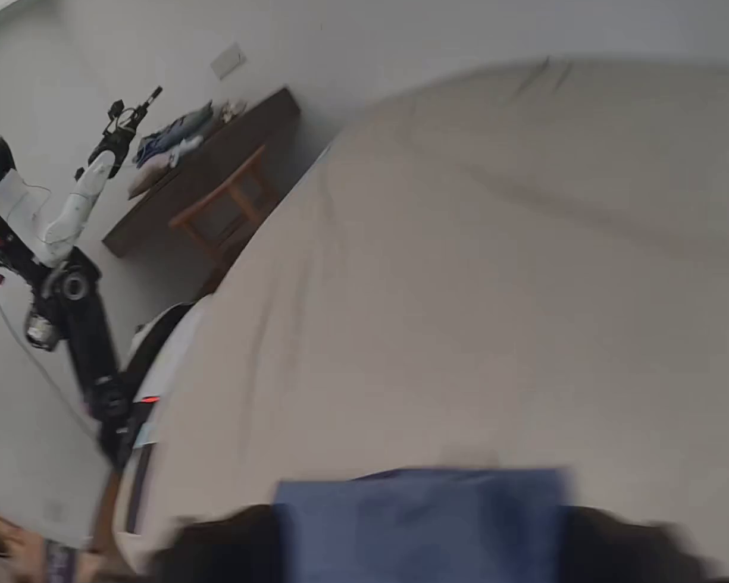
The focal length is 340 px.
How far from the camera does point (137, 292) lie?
153.8 centimetres

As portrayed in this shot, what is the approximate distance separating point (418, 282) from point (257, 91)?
1.361 meters

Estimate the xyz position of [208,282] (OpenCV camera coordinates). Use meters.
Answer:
(-0.876, -0.075, 1.808)

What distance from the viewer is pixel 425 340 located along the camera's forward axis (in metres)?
0.333

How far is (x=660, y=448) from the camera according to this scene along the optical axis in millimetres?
160

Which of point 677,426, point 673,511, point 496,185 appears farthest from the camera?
point 496,185

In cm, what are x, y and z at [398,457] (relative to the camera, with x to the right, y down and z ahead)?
(2.6, 13.8, 26.0)

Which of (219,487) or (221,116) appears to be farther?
(221,116)

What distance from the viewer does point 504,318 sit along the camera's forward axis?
0.306 m

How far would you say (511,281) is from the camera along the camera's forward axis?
33.3cm

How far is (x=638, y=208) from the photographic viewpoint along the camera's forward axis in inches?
12.54

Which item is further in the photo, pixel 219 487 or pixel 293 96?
pixel 293 96

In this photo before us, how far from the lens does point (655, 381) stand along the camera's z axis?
19.4 centimetres

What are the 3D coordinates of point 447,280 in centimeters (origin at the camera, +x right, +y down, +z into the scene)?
(9.3, -1.4, 37.6)

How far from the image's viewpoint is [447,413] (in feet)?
0.877

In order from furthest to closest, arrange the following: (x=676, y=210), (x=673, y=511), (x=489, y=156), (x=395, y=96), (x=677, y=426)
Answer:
1. (x=395, y=96)
2. (x=489, y=156)
3. (x=676, y=210)
4. (x=677, y=426)
5. (x=673, y=511)

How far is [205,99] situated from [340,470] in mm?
1696

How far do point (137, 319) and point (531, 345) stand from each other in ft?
6.037

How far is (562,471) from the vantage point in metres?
0.189

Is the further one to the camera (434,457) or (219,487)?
(219,487)

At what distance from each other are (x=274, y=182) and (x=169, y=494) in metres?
1.534

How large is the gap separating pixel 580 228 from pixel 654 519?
316 mm

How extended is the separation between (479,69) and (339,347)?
1.143 metres
